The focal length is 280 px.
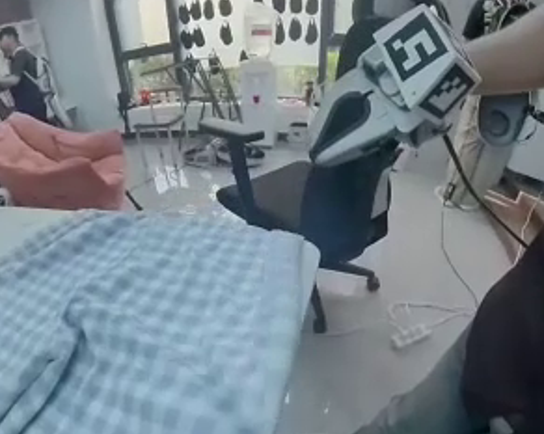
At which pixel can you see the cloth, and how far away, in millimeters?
[88, 360], 179 millimeters

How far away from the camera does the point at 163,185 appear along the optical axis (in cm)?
234.9

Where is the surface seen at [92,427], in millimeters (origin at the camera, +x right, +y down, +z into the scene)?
(-125, 135, 133)

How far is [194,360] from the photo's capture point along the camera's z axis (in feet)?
0.598

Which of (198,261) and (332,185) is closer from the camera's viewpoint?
(198,261)

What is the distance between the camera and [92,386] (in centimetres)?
15.9

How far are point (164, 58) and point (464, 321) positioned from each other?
4042 millimetres

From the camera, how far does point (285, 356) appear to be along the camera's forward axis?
0.615 ft

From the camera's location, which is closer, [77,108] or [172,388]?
[172,388]

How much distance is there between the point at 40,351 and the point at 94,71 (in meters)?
4.362

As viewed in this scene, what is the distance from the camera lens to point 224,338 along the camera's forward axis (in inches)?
8.00

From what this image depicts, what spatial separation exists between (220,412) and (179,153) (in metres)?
2.996

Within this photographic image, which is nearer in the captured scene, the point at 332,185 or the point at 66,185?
the point at 332,185

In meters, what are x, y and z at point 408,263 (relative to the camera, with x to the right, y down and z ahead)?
(0.751, 0.224, 1.456)

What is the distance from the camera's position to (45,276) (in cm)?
25.4

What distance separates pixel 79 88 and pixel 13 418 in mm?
4603

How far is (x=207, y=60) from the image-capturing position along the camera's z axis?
320.9cm

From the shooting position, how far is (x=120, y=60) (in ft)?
11.518
